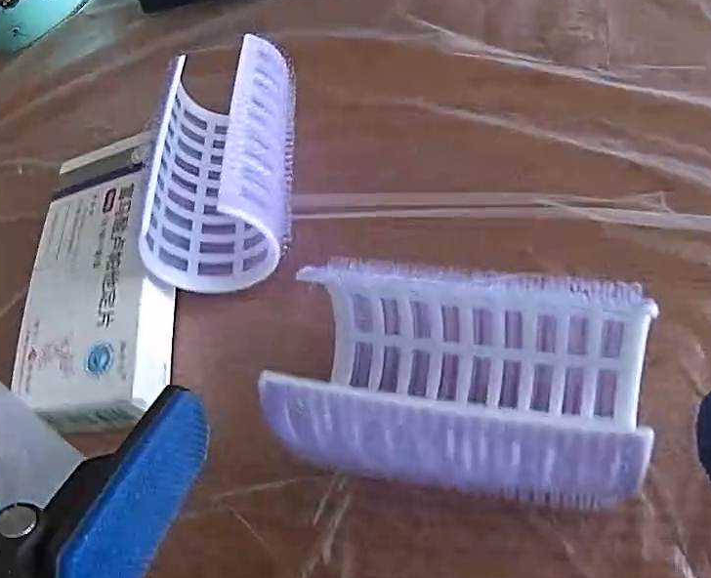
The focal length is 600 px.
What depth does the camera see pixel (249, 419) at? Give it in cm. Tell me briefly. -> Seen from the camera, pixel (249, 419) lies at a depth of 14.7cm.
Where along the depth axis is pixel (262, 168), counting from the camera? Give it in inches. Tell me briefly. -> Along the camera's viewing axis, pixel (262, 168) is 5.8in out.
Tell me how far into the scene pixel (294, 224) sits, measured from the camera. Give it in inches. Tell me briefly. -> Pixel (294, 224) has a depth from the camera of 6.8in.
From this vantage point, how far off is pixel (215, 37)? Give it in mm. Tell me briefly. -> The camera sees pixel (215, 37) at a depth of 236mm.
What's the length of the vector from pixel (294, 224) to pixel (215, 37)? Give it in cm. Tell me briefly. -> Between pixel (294, 224) and pixel (215, 37), the distance is 11.5cm.
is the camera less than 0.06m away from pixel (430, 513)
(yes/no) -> No.
